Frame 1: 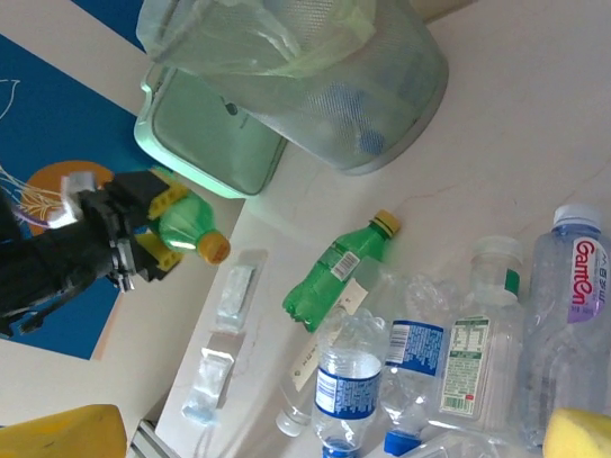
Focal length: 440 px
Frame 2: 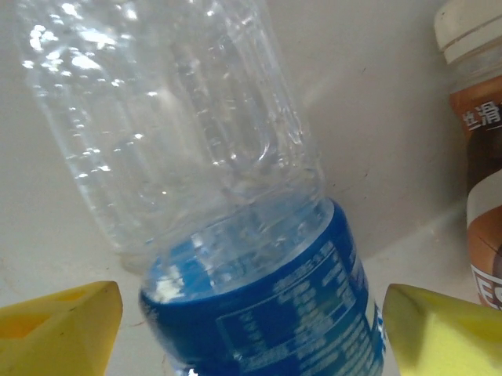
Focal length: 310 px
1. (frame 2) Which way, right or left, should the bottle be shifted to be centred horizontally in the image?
right
